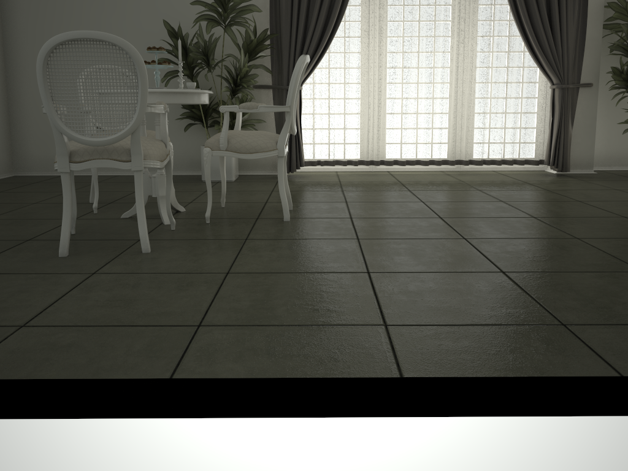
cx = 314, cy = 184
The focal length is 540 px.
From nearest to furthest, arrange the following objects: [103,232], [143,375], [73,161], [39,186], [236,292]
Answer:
1. [143,375]
2. [236,292]
3. [73,161]
4. [103,232]
5. [39,186]

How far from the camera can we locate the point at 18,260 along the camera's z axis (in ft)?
8.47

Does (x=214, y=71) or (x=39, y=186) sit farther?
(x=214, y=71)

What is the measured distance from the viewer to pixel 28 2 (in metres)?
5.75

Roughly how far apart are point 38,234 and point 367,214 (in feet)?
6.64

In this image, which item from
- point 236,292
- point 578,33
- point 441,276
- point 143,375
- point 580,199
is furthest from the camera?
point 578,33

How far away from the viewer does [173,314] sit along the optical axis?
74.4 inches

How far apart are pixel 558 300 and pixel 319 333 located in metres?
0.93

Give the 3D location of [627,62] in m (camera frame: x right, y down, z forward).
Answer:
(3.10, -1.20, 5.34)

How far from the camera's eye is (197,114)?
5493 millimetres

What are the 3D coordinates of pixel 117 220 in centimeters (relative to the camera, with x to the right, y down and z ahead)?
(-127, 23, 351)

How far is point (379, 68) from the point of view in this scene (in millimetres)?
5731

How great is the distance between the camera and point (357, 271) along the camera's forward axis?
238cm

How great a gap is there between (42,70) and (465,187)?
3634 millimetres

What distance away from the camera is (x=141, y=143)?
110 inches

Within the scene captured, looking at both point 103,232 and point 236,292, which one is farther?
point 103,232

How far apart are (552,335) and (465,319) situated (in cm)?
27

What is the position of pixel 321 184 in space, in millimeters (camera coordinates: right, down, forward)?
(73, 0, 5167)

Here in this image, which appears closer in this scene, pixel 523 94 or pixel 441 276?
pixel 441 276

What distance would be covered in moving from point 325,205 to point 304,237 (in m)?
1.02

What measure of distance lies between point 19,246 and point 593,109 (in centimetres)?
560

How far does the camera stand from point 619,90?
6135 mm

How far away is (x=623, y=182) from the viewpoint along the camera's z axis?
17.0ft
